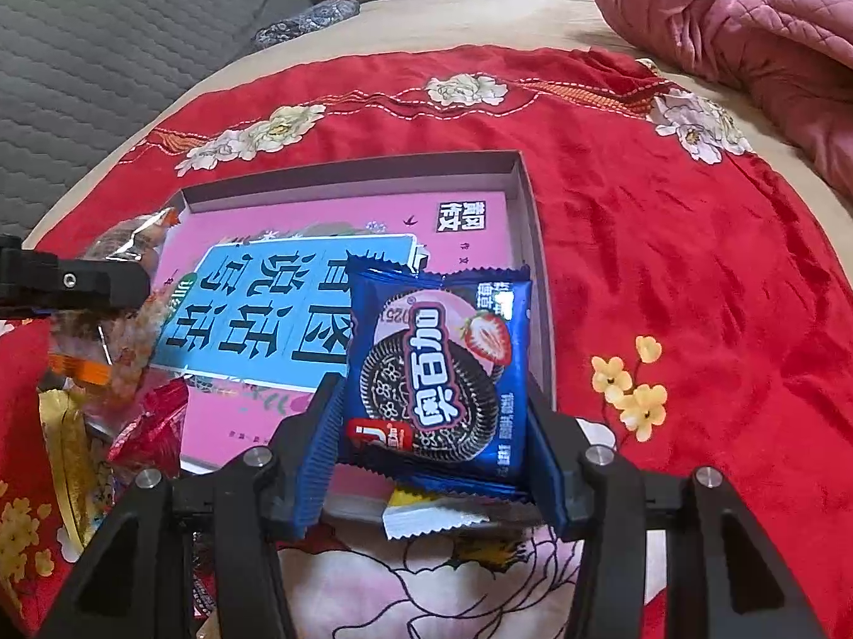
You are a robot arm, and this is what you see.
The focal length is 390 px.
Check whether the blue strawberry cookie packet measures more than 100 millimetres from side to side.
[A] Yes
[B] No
[B] No

